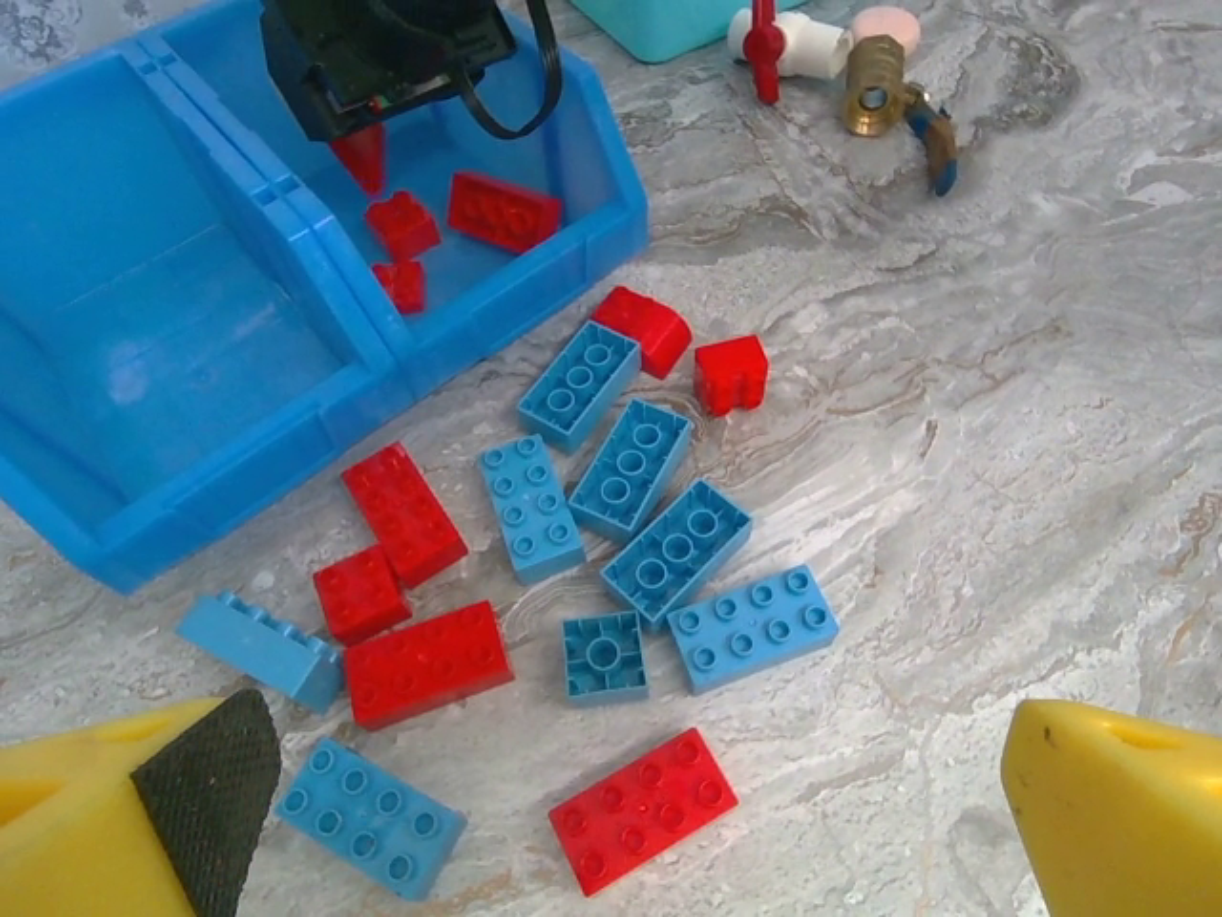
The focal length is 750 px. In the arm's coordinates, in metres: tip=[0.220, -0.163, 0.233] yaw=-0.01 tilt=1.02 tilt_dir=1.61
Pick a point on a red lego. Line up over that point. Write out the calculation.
Red lego: pixel (673, 791)
Going straight down, the gripper lands at: (674, 873)
Error right in the image ~ 0.001 m
Error up in the image ~ 0.025 m
Image right, in the arm's axes = (cos(yaw), sin(yaw)) = (cos(-0.01), sin(-0.01)) = (1.000, -0.010)
Image up, in the arm's axes = (-sin(yaw), cos(yaw)) = (0.010, 1.000)
Move = error right * image right + error up * image up = 0.001 * (1.000, -0.010) + 0.025 * (0.010, 1.000) = (0.001, 0.025) m
Target = tip + move = (0.220, -0.163) + (0.001, 0.025) = (0.221, -0.138) m
Length of the move = sqrt(0.001**2 + 0.025**2) = 0.025 m
Lined up to begin with (within 0.02 m)? 0.025 >= 0.02, so no
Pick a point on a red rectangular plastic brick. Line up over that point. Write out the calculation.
Red rectangular plastic brick: pixel (417, 535)
Going straight down, the gripper lands at: (674, 873)
Error right in the image ~ -0.110 m
Error up in the image ~ 0.132 m
Image right, in the arm's axes = (cos(yaw), sin(yaw)) = (cos(-0.01), sin(-0.01)) = (1.000, -0.010)
Image up, in the arm's axes = (-sin(yaw), cos(yaw)) = (0.010, 1.000)
Move = error right * image right + error up * image up = -0.110 * (1.000, -0.010) + 0.132 * (0.010, 1.000) = (-0.109, 0.133) m
Target = tip + move = (0.220, -0.163) + (-0.109, 0.133) = (0.111, -0.030) m
Length of the move = sqrt((-0.109)**2 + 0.133**2) = 0.172 m
Lined up to begin with (within 0.02 m)? 0.172 >= 0.02, so no
